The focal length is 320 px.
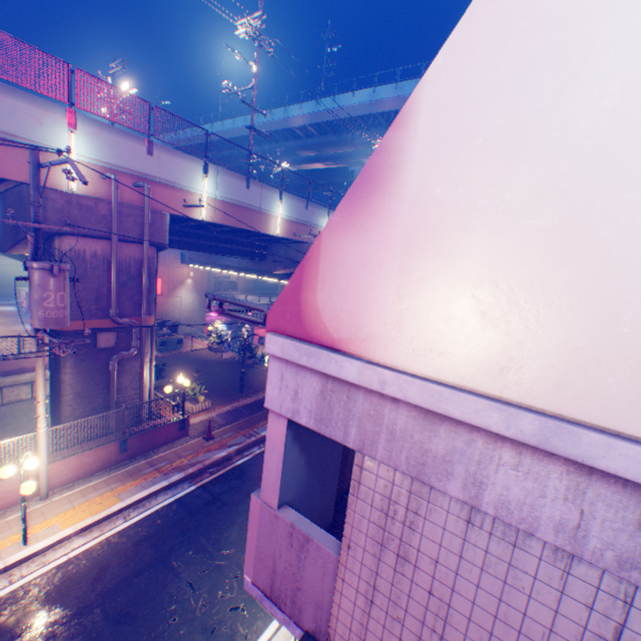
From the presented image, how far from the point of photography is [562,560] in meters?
1.91

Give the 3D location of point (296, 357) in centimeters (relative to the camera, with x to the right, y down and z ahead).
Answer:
(-21, 33, 286)

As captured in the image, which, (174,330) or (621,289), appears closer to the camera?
(621,289)

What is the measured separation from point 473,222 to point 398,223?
508mm

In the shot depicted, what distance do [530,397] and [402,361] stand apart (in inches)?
32.2

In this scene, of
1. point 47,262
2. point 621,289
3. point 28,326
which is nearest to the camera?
point 621,289

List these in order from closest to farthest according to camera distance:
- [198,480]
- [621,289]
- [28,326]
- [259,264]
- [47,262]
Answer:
1. [621,289]
2. [47,262]
3. [198,480]
4. [259,264]
5. [28,326]

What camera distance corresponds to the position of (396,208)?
2.34 meters

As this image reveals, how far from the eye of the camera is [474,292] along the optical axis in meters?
2.08

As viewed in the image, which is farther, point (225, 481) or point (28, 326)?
point (28, 326)

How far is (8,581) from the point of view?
24.7ft

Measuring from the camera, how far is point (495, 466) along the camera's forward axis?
207 cm

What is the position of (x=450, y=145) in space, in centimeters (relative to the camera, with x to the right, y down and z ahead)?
(85, -115, 210)

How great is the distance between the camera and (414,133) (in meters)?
2.23

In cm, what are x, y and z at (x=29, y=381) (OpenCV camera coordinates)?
(-1576, 328, 1736)

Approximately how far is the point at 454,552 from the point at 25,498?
413 inches

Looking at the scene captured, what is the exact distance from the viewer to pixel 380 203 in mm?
2410

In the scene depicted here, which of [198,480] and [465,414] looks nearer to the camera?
[465,414]

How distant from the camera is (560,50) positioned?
1754mm

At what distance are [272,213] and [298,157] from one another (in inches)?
1517

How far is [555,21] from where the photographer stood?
5.76ft

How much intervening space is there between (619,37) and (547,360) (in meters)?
1.69

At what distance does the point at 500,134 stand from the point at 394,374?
1.66 meters
